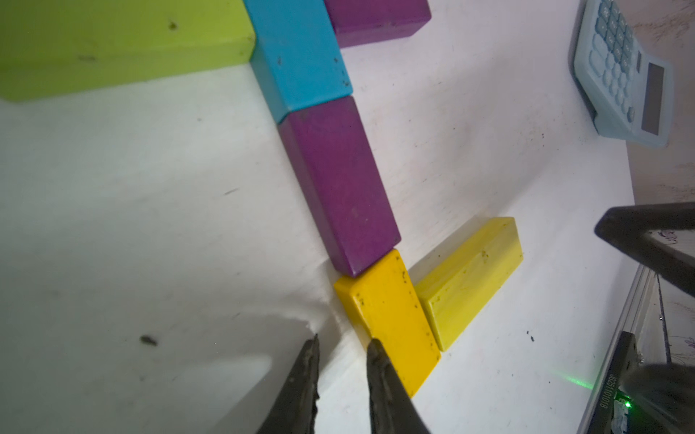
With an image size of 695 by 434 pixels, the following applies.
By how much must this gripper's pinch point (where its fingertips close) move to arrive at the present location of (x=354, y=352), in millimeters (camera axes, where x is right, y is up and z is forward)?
(5, -7, 13)

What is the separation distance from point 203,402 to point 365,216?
0.259ft

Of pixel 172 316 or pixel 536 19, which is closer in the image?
pixel 172 316

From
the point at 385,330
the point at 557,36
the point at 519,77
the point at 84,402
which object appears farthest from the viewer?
the point at 557,36

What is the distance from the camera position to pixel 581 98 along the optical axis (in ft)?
0.820

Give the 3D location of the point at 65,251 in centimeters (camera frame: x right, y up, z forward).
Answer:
(-7.0, -0.9, 6.2)

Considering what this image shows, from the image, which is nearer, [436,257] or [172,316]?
[172,316]

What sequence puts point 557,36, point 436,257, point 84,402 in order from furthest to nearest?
1. point 557,36
2. point 436,257
3. point 84,402

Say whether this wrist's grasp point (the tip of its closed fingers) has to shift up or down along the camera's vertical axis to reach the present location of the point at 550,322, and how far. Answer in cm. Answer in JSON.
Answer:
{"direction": "down", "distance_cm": 3.6}

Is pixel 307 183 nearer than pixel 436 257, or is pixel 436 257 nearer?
pixel 307 183

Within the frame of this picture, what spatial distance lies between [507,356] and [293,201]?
0.183 metres

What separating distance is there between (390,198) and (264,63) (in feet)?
0.235

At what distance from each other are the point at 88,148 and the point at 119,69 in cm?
2.1

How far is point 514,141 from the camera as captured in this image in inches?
6.95

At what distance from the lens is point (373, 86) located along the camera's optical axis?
0.360ft

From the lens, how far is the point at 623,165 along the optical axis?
328 mm

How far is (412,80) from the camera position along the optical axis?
0.122 m

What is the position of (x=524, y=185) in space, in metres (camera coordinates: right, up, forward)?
(0.136, 0.020, 0.183)

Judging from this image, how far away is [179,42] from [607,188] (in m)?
0.423

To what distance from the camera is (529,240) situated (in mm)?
187

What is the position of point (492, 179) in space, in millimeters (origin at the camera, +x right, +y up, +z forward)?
(98, 21, 160)

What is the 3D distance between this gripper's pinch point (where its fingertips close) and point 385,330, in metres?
0.019

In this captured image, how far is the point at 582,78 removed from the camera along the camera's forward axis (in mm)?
239

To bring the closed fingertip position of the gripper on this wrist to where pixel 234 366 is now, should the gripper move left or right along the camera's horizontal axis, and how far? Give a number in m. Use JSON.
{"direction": "left", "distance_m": 0.037}

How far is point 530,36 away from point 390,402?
0.256 meters

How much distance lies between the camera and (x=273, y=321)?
0.293 feet

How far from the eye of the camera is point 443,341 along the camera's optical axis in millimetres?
118
